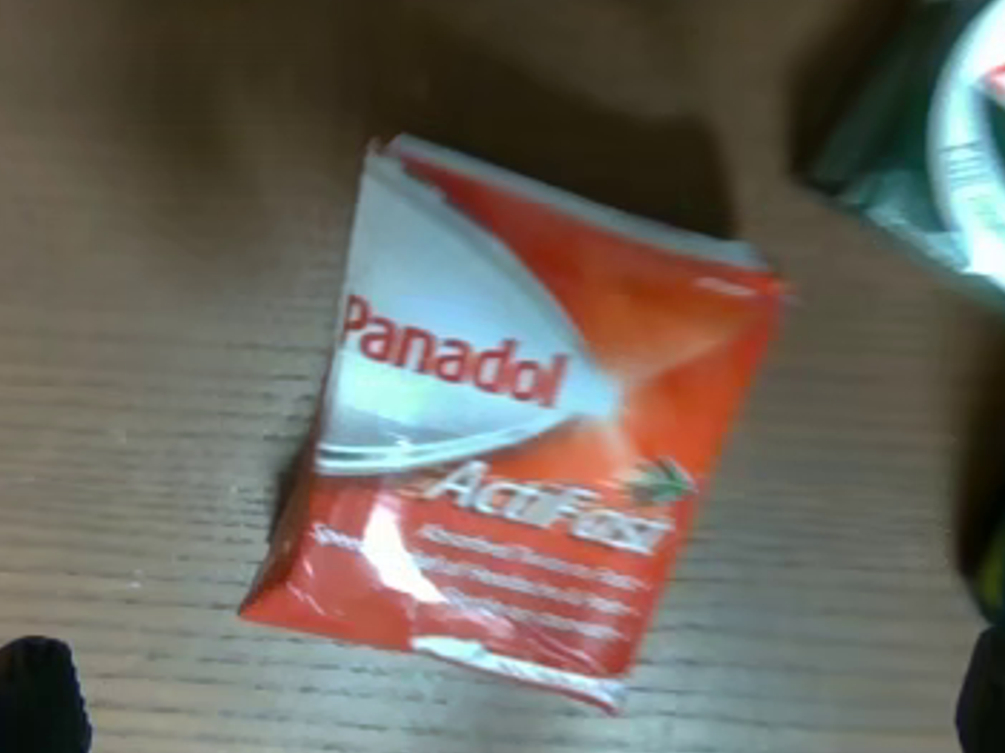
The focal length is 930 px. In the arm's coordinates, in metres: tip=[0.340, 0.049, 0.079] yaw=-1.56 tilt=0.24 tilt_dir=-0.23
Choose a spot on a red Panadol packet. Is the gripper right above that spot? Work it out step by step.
Red Panadol packet: at (554, 339)
Spot straight below the gripper: (470, 484)
Error right in the picture ≈ 0.013 m
Error up in the picture ≈ 0.023 m
Picture right, in the arm's axes = (cos(yaw), sin(yaw)) = (cos(-1.56), sin(-1.56)) = (0.011, -1.000)
Picture up, in the arm's axes = (-sin(yaw), cos(yaw)) = (1.000, 0.011)
Move = error right * picture right + error up * picture up = 0.013 * (0.011, -1.000) + 0.023 * (1.000, 0.011) = (0.023, -0.013) m
Target = tip + move = (0.340, 0.049) + (0.023, -0.013) = (0.363, 0.036) m
Distance to move = sqrt(0.023^2 + (-0.013)^2) = 0.026 m
Lined up (within 0.02 m)? 0.026 >= 0.02, so no
